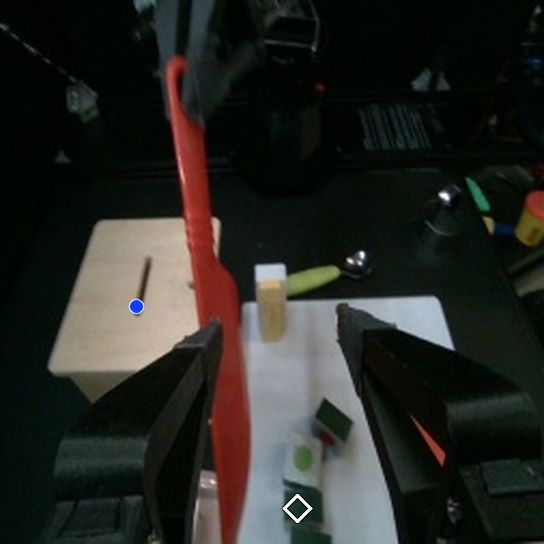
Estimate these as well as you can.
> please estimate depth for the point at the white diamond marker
The point at the white diamond marker sits about 310 millimeters away.
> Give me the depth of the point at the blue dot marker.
It's about 345 millimeters away.
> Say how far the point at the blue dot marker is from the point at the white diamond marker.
Roughly 216 millimeters in a straight line.
